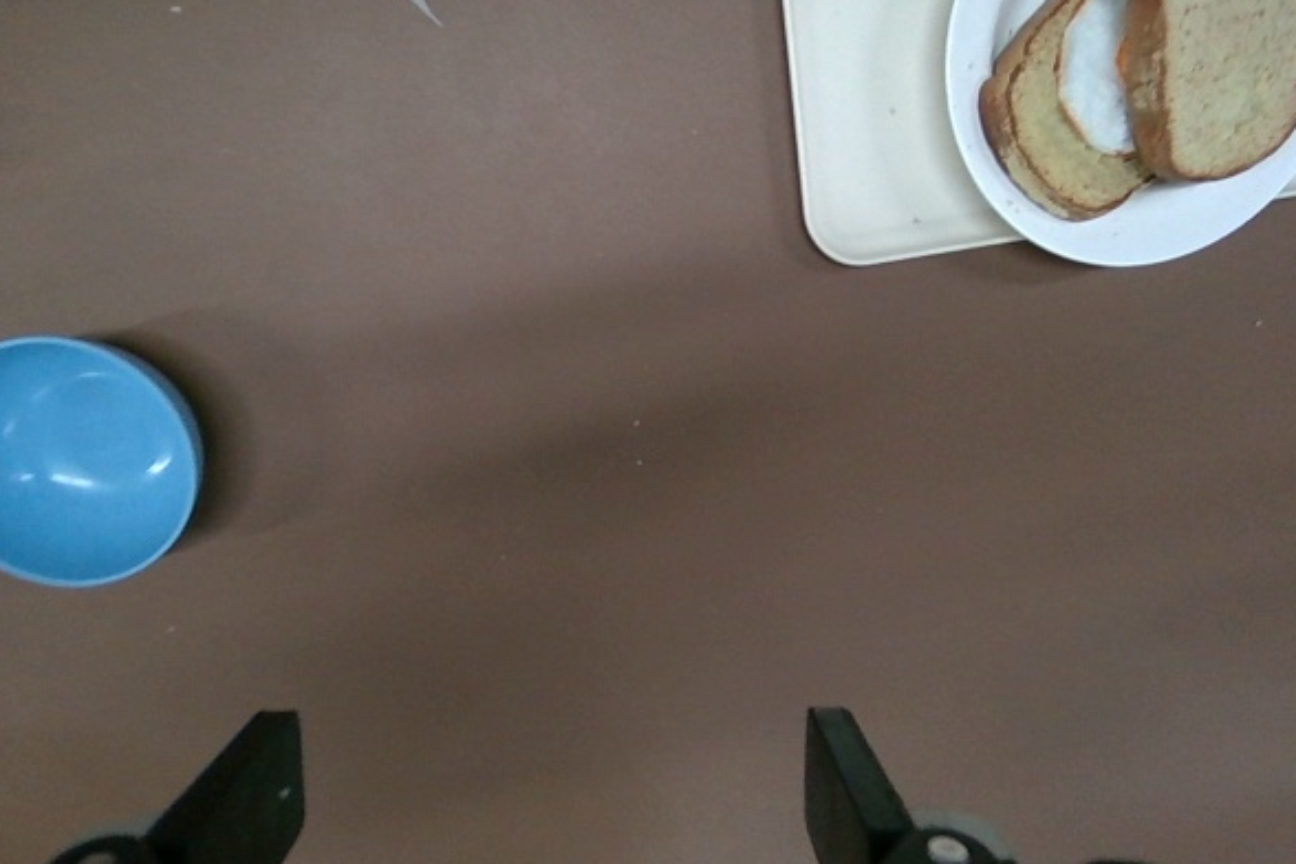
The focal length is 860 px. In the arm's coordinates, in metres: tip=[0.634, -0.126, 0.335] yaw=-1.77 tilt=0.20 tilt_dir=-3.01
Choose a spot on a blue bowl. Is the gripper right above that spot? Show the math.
Blue bowl: pixel (58, 457)
Going straight down, the gripper lands at: (552, 348)
Gap right in the picture ≈ -0.279 m
Gap up in the picture ≈ -0.049 m
Picture right, in the arm's axes = (cos(yaw), sin(yaw)) = (cos(-1.77), sin(-1.77)) = (-0.198, -0.980)
Picture up, in the arm's axes = (-sin(yaw), cos(yaw)) = (0.980, -0.198)
Move = gap right · picture right + gap up · picture up = -0.279 · (-0.198, -0.980) + (-0.049) · (0.980, -0.198) = (0.007, 0.283) m
Goal = tip + move = (0.634, -0.126) + (0.007, 0.283) = (0.641, 0.157) m
Distance to move = √(0.007² + 0.283²) = 0.283 m
Lined up (within 0.02 m)? 0.283 ≥ 0.02, so no
